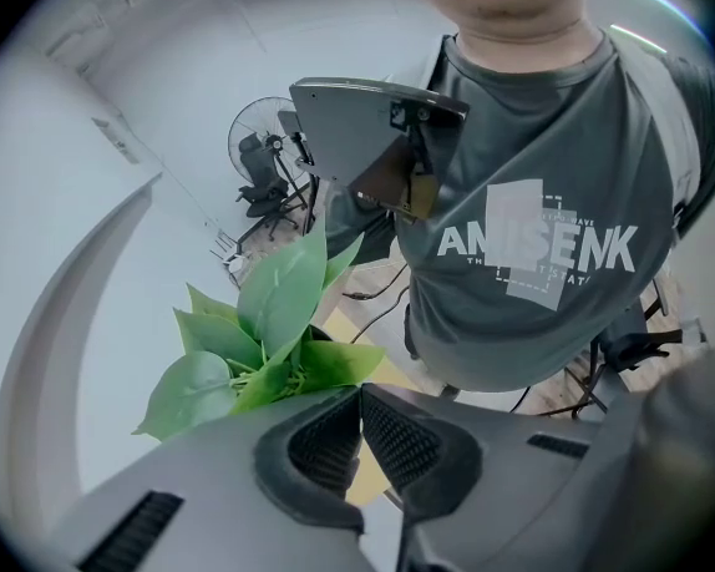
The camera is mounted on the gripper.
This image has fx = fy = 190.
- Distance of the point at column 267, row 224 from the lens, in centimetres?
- 244.0 centimetres
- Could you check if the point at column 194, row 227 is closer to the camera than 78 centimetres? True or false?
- false
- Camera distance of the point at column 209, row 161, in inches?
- 62.9 inches
